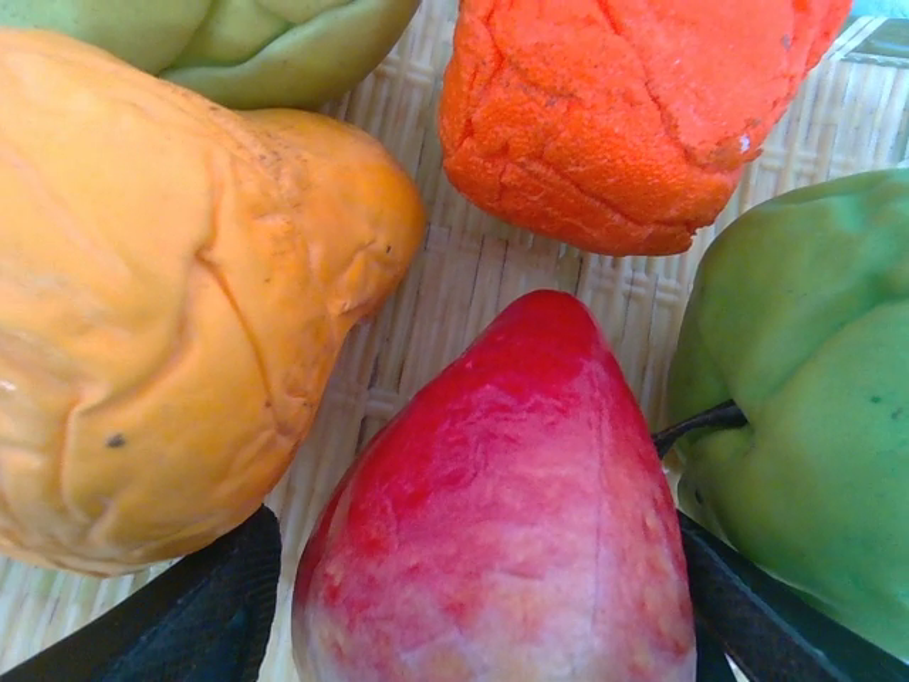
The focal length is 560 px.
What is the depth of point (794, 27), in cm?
7.2
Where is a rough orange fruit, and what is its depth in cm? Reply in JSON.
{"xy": [625, 112], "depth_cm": 7.2}
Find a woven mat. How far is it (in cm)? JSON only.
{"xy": [483, 270], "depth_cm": 11.9}
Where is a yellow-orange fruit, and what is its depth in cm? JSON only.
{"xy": [171, 283], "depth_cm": 5.5}
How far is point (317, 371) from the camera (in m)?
0.071
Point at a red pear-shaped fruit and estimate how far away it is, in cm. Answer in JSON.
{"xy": [497, 496], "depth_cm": 7.2}
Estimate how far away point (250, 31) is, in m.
0.079
